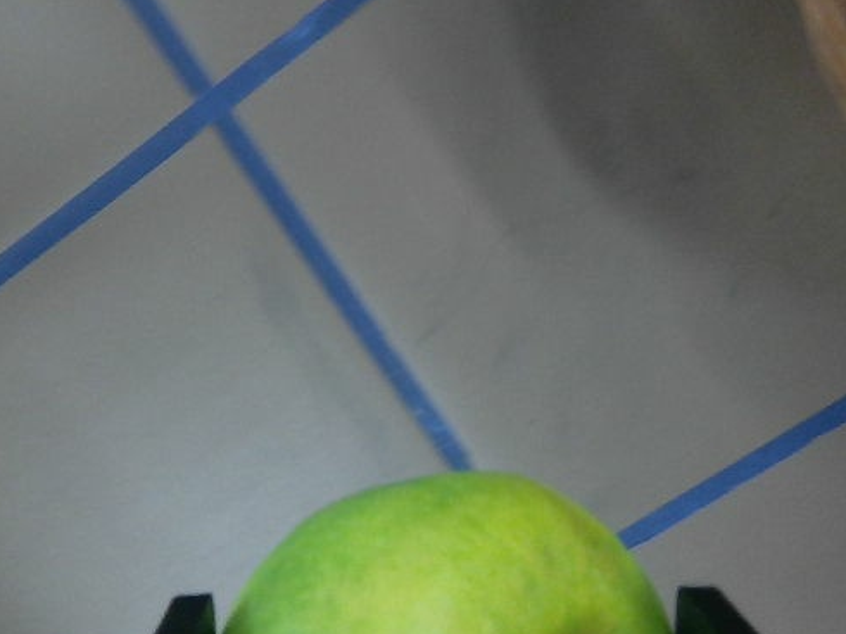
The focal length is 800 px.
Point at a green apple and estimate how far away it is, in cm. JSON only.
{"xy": [460, 605], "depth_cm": 12.4}
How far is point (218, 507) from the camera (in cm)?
33.4
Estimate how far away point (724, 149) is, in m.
0.298
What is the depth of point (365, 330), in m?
0.317
